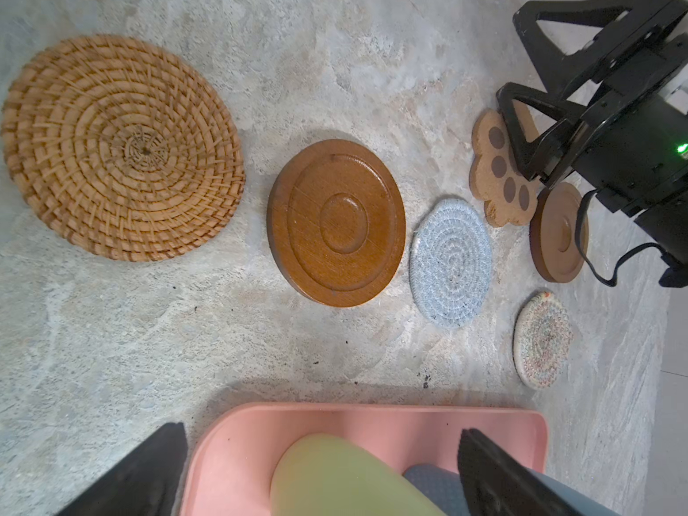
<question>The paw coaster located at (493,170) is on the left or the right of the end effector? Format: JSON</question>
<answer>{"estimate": "right"}</answer>
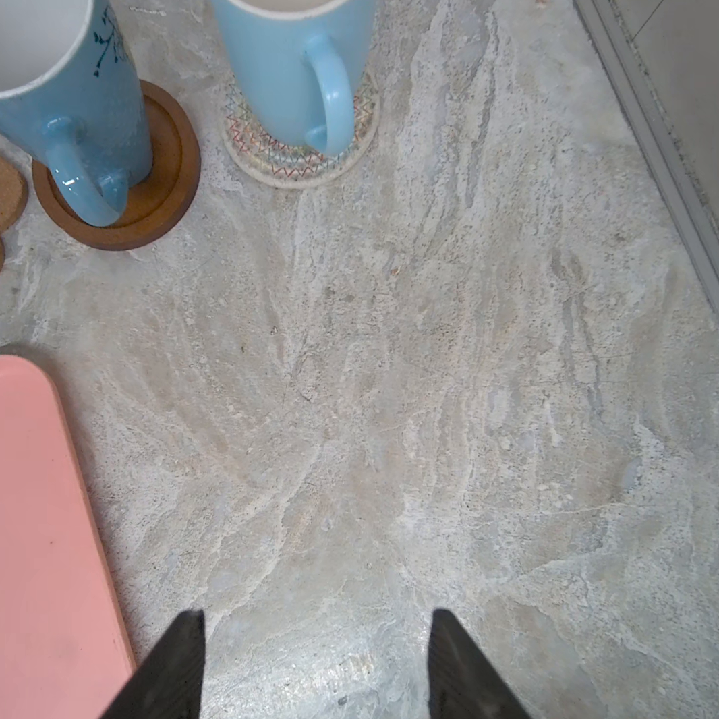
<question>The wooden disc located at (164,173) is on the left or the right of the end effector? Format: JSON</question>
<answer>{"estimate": "left"}</answer>
